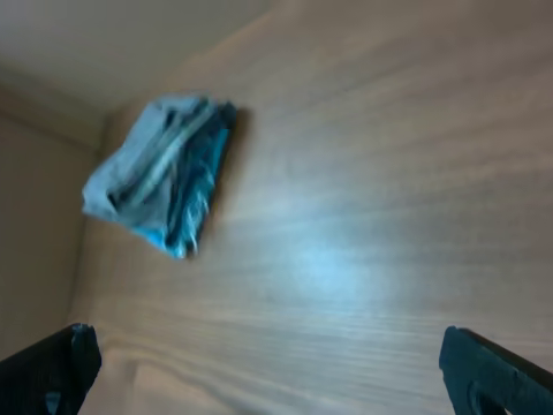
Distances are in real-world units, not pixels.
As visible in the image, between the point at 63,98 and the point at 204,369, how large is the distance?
0.78 meters

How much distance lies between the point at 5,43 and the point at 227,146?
53.4 centimetres

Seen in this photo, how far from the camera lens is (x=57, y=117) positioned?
36.08 inches

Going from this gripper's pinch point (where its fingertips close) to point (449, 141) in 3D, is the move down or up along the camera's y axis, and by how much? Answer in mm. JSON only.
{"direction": "up", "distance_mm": 104}

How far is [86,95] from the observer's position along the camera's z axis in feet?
3.05

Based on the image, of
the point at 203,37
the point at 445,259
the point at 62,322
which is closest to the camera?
the point at 445,259

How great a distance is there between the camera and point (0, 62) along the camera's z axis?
0.81 meters

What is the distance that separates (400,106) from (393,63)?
2.47 inches

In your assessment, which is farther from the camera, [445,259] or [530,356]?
[445,259]

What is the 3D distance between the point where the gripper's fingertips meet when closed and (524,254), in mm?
321

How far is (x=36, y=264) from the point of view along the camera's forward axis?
2.762ft

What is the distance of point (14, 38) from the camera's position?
732 mm

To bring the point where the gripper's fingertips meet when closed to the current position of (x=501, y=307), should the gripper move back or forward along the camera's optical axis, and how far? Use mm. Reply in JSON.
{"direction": "forward", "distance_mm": 236}

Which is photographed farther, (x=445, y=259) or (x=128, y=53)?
(x=128, y=53)

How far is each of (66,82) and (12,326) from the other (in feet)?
1.86

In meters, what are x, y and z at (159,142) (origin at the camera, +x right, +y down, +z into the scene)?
(-0.182, -0.101, 0.575)

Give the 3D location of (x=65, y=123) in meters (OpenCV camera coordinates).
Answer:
(-0.537, -0.212, 0.932)

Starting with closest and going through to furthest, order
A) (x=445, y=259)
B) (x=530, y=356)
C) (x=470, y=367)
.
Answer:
(x=470, y=367) < (x=530, y=356) < (x=445, y=259)

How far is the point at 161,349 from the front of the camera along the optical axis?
616mm

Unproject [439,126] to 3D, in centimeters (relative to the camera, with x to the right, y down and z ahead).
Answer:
(17.7, -8.8, 40.7)

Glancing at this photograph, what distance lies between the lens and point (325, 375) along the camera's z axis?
42.1cm

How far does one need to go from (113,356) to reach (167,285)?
19.9 centimetres

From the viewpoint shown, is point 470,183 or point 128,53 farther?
point 128,53

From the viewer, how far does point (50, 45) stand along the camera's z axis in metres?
0.75

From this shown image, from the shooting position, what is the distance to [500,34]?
389mm

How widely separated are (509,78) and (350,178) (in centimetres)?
19.1

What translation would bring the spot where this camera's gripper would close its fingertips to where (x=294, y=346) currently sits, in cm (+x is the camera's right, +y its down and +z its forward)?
(2.3, 13.4, 36.0)
